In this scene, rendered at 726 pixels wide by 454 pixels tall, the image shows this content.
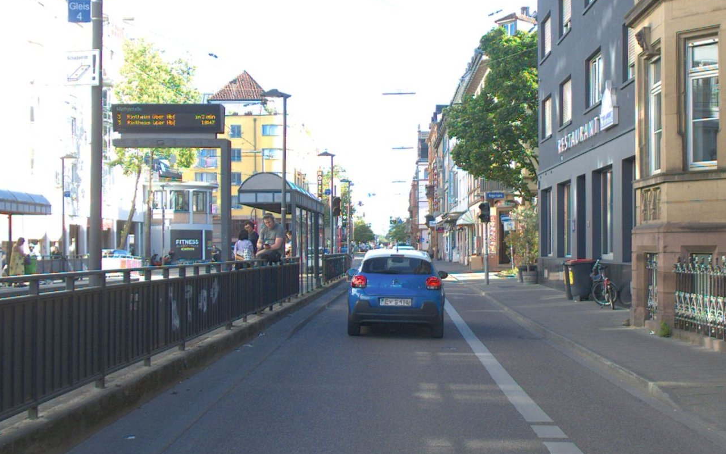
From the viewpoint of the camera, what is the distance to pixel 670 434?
794 centimetres

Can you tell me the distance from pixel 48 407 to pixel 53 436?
28cm

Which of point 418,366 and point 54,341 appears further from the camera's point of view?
point 418,366

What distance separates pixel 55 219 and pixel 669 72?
154ft

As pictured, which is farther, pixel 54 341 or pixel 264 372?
pixel 264 372

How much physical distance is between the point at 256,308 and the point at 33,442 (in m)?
10.3

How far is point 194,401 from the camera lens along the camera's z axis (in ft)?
29.3

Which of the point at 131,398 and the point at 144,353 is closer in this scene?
the point at 131,398

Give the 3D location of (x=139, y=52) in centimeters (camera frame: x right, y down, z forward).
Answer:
(-1410, -1050, 5912)

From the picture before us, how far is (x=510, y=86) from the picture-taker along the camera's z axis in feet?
143

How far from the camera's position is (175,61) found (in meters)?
60.4

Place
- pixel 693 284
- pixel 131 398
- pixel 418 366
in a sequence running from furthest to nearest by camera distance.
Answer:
pixel 693 284, pixel 418 366, pixel 131 398

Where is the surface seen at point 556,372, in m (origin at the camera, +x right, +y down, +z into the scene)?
(2.47, 1.78, 11.60)

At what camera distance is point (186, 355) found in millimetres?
10228

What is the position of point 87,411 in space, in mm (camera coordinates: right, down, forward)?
(-2099, 1339, 7117)

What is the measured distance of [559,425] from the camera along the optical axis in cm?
830

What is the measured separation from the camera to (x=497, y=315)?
66.2 feet

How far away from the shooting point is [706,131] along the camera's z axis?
18.3m

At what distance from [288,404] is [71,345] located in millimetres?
2549

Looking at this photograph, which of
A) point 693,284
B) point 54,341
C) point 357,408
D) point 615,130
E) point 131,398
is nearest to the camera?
point 54,341

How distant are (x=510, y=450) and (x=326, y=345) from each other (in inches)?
278

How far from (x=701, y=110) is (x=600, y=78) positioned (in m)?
7.99

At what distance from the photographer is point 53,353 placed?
22.0 ft
